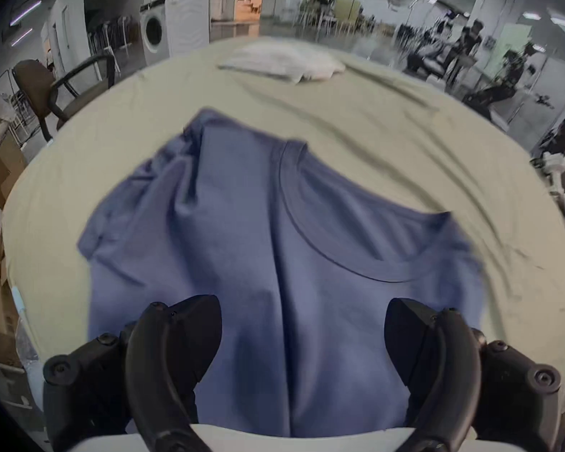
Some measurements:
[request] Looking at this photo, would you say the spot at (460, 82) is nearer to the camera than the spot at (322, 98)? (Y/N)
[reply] N
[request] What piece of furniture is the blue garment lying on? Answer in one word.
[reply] Table
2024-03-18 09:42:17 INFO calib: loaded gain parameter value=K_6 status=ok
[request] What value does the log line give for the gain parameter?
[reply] The log line gives the gain parameter as K_6.
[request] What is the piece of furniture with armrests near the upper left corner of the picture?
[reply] It is a chair.
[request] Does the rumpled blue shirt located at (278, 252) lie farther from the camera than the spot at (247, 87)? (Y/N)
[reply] N
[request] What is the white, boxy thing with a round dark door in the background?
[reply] A washing machine
